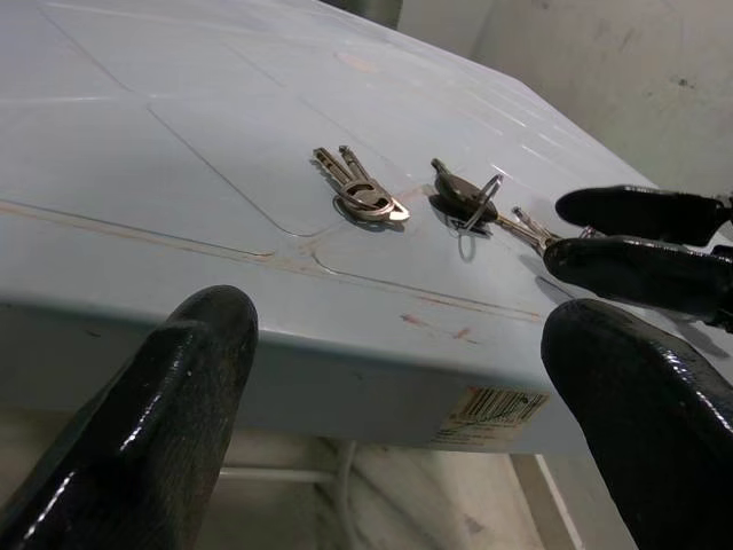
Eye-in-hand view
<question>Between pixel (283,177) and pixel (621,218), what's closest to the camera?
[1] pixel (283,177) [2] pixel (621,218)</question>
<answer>[1] pixel (283,177)</answer>
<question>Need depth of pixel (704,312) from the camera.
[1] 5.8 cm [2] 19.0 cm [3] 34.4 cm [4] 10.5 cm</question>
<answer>[2] 19.0 cm</answer>
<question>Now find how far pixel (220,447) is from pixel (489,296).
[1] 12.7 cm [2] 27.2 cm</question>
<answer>[1] 12.7 cm</answer>
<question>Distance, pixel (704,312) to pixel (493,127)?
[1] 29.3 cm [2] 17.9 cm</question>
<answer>[1] 29.3 cm</answer>
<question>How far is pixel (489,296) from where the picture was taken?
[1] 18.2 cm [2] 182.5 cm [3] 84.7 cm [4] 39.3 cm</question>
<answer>[1] 18.2 cm</answer>
